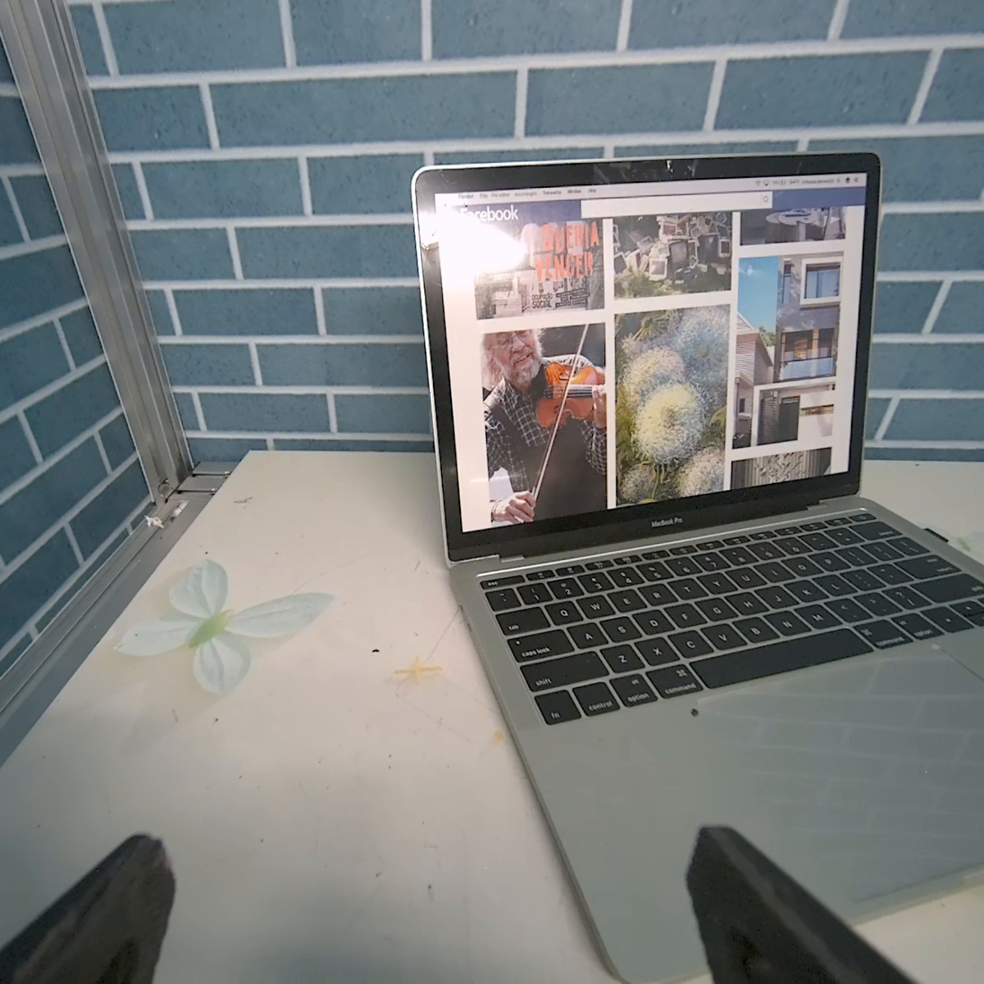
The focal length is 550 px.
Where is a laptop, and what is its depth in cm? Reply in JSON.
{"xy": [751, 658], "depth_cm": 27.7}
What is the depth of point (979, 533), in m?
0.367
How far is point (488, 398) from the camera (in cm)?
33.0
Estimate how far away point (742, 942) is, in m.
0.077
